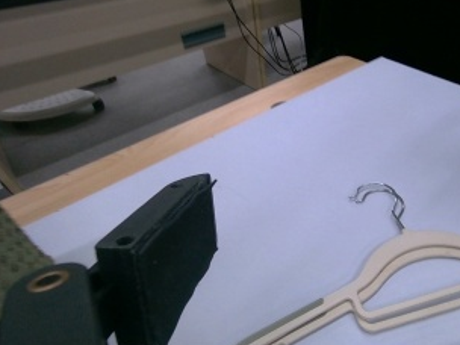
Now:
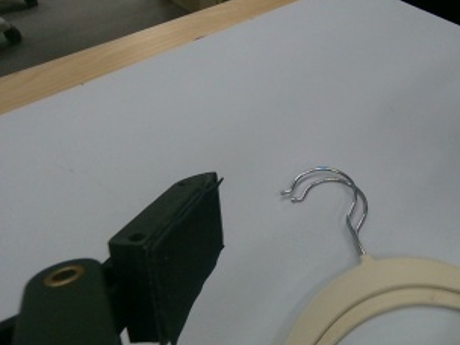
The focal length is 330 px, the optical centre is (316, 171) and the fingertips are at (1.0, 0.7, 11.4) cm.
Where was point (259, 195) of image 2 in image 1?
[335, 199]
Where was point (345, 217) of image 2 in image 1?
[390, 210]
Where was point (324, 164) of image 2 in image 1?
[374, 180]
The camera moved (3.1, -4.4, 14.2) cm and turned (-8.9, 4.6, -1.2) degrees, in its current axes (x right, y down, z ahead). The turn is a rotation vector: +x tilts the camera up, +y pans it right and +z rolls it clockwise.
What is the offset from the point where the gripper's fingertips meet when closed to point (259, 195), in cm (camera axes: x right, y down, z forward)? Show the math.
In image 1: (335, 199)
Lens distortion: small
Corrected for the turn = (335, 199) rotated by (8.9, -4.6, 1.2) degrees = (308, 148)
Disparity in x = 308 - 259 = 49 px
Pixels from centre = 308 - 316 = -8 px
Depth = (focal length * move right - pixels from centre * move ahead) / disparity = (330 * 3.1 - (-8) * 14.2) / 49 = (1023 - (-113.6)) / 49 = 1136.6 / 49 = 23.2 cm
Right of the camera = (x - centre x) * depth / focal length = (259 - 316) * 23.2 / 330 = -4.0 cm
Down from the camera = (y - centre y) * depth / focal length = (195 - 171) * 23.2 / 330 = 1.7 cm
From the fingertips = (right, down, depth) - fingertips = (-4.0, 1.7, 23.2) - (1.0, 0.7, 11.4) = (-5.0, 1.0, 11.8) cm
Would closing now pinch that exact spot? no
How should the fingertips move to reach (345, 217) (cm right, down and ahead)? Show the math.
In image 1: (390, 210)
Lens distortion: small
Corrected for the turn = (390, 210) rotated by (8.9, -4.6, 1.2) degrees = (362, 160)
Disparity in y = 160 - 217 = -57 px
Pixels from centre = 160 - 171 = -11 px
Depth = (focal length * move down - pixels from centre * move ahead) / disparity = (330 * (-4.4) - (-11) * 14.2) / (-57) = (-1452 - (-156.2)) / (-57) = -1295.8 / (-57) = 22.7 cm
Right of the camera = (x - centre x) * depth / focal length = (345 - 316) * 22.7 / 330 = 2.0 cm
Down from the camera = (y - centre y) * depth / focal length = (217 - 171) * 22.7 / 330 = 3.2 cm
From the fingertips = (right, down, depth) - fingertips = (2.0, 3.2, 22.7) - (1.0, 0.7, 11.4) = (1.0, 2.5, 11.3) cm
Would closing now pinch that exact spot? no
